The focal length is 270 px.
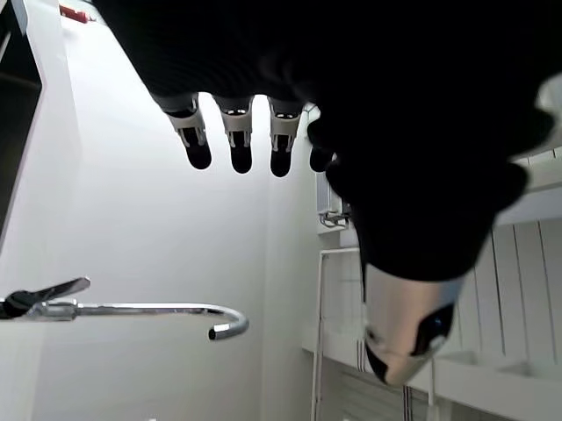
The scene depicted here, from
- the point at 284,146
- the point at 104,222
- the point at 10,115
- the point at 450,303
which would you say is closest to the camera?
the point at 450,303

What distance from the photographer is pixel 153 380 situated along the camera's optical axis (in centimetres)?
123.9

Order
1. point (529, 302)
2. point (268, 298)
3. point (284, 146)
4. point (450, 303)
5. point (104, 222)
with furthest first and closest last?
point (268, 298), point (104, 222), point (529, 302), point (284, 146), point (450, 303)

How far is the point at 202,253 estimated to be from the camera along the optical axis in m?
1.438

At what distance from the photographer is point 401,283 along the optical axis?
0.214ft

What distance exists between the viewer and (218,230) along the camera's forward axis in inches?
59.21

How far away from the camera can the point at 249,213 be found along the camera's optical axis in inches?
63.50

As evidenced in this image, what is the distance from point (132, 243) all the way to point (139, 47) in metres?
1.412

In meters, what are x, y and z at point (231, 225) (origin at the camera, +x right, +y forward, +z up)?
(-0.307, 1.545, 0.015)

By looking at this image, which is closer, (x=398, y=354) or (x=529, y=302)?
(x=398, y=354)

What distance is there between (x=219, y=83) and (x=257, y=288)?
4.991 ft

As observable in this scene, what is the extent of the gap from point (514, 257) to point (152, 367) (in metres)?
1.612

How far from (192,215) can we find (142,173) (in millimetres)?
317

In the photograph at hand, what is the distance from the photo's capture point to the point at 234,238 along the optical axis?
1.539 m

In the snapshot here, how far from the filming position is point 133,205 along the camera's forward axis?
4.360 feet

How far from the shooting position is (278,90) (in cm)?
7.9

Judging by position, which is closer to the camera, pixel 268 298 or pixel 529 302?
pixel 529 302

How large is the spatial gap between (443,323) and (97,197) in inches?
59.21

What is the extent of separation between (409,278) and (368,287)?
0.014 metres

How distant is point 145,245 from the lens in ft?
4.329

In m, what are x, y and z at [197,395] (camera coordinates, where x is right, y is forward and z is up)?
(-0.421, 1.311, -0.798)

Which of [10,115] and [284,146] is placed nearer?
[284,146]

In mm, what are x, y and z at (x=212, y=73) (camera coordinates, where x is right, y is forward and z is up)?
(-19, 71, 41)
